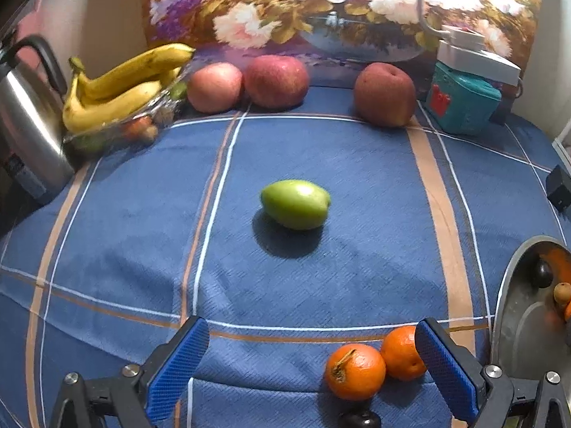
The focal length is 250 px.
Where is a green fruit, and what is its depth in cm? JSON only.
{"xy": [296, 204], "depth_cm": 16.7}
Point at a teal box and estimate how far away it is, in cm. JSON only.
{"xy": [461, 102], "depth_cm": 21.9}
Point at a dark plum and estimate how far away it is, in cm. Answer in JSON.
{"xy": [360, 425], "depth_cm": 11.5}
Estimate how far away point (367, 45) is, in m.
0.239
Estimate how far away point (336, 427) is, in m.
0.128
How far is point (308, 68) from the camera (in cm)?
27.0
